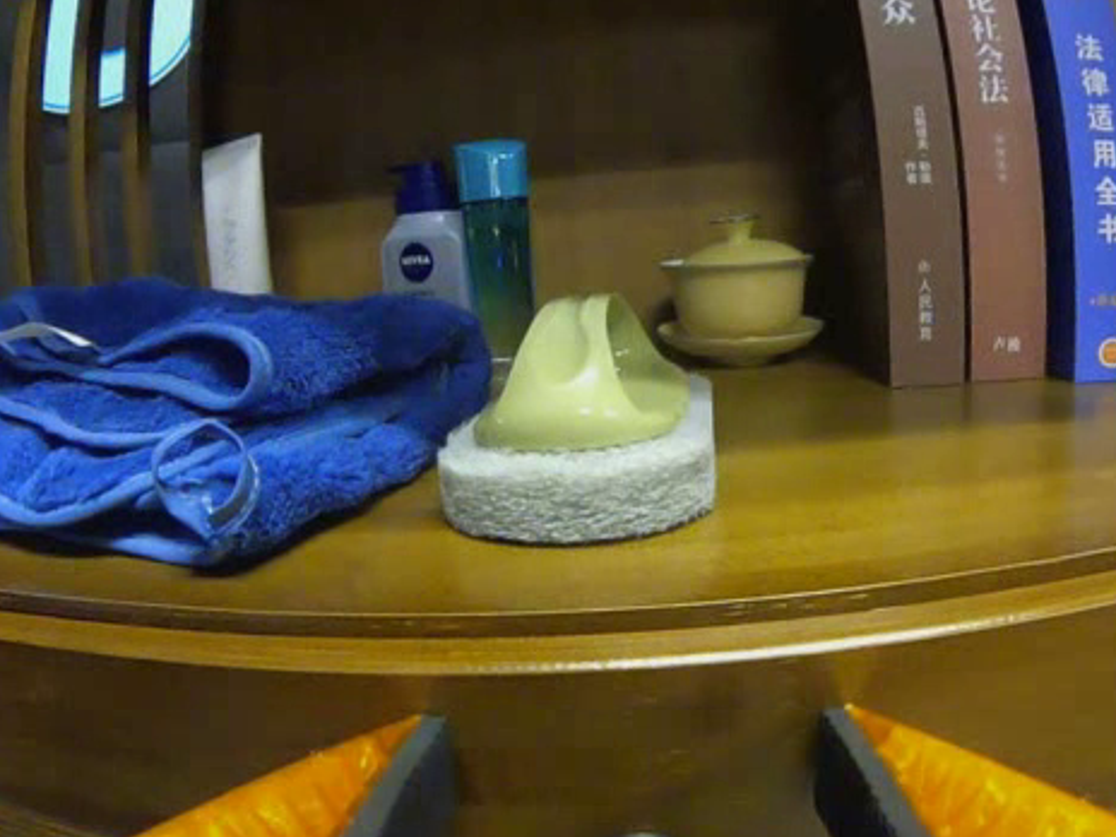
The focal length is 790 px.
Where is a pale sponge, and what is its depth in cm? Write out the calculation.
Position in the image: (523, 494)
Edge pixels: (444, 501), (712, 446)
Span in the image = sqrt((712 - 444)^2 + (501 - 446)^2) = 274 px
Physical span: about 6.8 cm
Depth = focal length * physical span / span in the image = 790 * 6.8 / 274 = 19.6 cm
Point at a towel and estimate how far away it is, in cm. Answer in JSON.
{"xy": [138, 390], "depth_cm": 20.0}
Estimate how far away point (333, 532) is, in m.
0.197
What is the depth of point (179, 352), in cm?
20.6
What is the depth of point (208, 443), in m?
0.178
